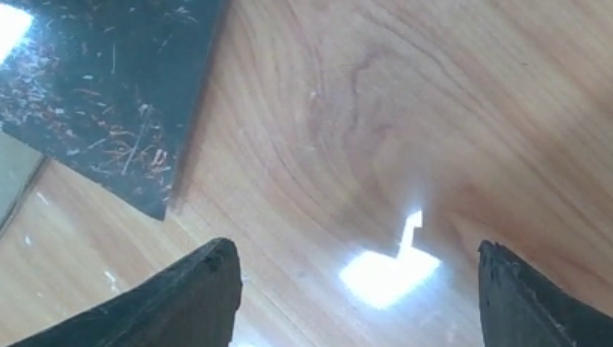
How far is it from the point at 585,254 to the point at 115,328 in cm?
10.5

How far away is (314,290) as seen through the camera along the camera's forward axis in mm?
185

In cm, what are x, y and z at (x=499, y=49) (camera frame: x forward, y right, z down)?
(14.4, 4.4, -2.9)

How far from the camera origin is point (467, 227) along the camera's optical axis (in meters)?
0.158

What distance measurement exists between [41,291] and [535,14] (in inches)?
7.54

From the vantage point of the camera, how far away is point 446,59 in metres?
0.151

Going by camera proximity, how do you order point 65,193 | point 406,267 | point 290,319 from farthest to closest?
point 65,193 → point 290,319 → point 406,267

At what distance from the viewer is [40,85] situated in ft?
0.677

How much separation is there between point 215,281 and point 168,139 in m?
0.072

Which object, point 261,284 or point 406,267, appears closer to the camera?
point 406,267

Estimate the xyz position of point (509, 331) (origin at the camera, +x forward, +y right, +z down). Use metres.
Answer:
(0.116, 0.038, 0.029)

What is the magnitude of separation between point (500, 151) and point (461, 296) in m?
0.040

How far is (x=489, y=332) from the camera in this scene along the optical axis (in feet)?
0.473

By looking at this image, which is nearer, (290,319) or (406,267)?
(406,267)

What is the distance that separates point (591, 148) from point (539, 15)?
32 millimetres

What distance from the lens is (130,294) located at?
0.366 ft

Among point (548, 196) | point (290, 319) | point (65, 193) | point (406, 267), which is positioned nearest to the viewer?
point (548, 196)

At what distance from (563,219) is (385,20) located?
64mm

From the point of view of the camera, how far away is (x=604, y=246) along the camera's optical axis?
143 millimetres

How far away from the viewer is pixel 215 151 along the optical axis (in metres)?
0.189

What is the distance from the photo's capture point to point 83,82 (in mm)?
199

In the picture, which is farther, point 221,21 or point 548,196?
point 221,21

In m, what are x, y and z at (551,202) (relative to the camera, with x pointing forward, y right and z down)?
(0.146, 0.058, 0.007)
